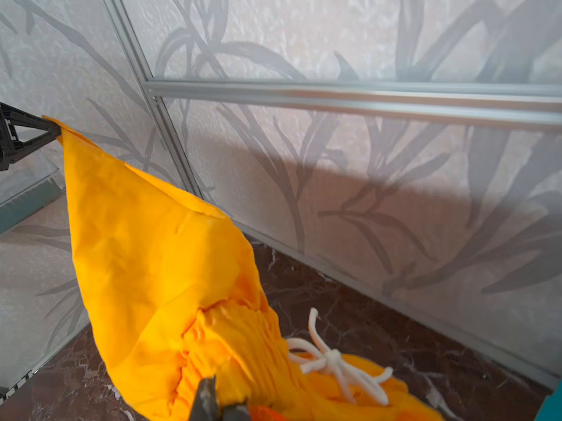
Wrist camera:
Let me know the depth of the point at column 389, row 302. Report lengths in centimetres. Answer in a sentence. Its depth is about 63.5 cm.
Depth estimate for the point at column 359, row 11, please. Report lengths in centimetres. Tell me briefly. Close to 38.6 cm.
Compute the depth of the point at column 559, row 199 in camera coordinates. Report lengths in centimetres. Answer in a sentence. It's roughly 39.7 cm from the lens.
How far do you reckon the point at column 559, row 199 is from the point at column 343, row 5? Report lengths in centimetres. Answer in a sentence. They're about 31.3 cm apart.
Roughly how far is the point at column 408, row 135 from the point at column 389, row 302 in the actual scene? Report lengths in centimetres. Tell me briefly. Straight line: 32.6 cm.
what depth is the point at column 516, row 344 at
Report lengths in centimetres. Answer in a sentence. The depth is 54.4 cm.
